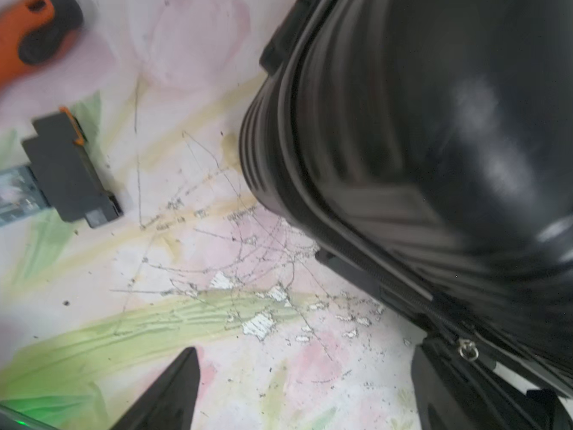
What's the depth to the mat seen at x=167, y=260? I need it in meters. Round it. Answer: 0.24
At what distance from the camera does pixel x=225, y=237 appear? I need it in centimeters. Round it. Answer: 25
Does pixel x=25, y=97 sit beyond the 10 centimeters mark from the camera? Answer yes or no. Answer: Yes.
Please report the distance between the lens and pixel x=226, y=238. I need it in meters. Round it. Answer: 0.25
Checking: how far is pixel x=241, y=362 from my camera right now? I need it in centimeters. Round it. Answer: 26
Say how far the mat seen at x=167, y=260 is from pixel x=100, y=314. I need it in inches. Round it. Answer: 2
